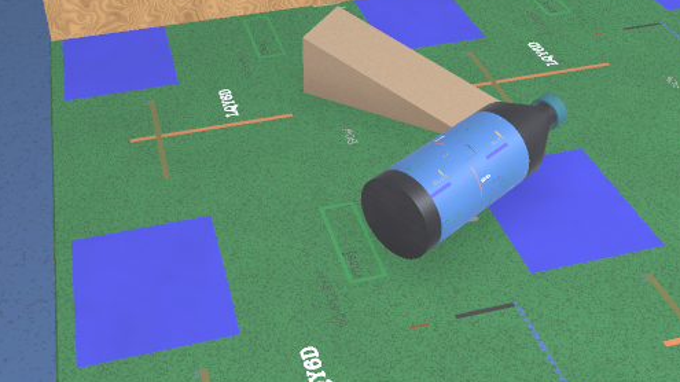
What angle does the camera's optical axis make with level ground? 40 degrees
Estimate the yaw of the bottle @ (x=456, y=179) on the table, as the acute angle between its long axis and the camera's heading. 45 degrees
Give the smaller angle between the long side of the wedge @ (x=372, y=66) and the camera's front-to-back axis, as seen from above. 63 degrees
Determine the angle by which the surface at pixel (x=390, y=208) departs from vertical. 0 degrees
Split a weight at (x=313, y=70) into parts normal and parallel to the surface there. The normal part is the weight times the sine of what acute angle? 0 degrees
